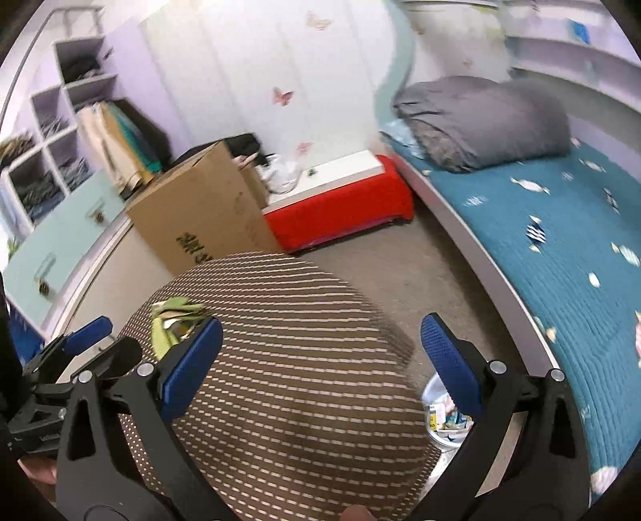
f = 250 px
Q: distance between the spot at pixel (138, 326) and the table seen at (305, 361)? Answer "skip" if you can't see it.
379 mm.
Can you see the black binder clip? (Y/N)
N.
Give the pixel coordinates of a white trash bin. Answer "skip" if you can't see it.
(443, 417)
